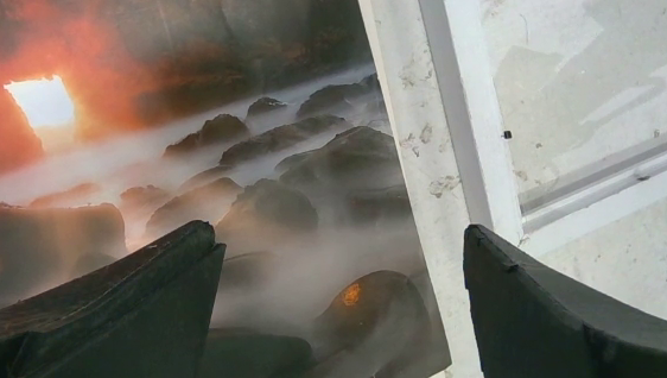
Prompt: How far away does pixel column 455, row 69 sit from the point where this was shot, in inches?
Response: I'd estimate 10.1 in.

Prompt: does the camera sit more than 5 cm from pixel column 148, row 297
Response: yes

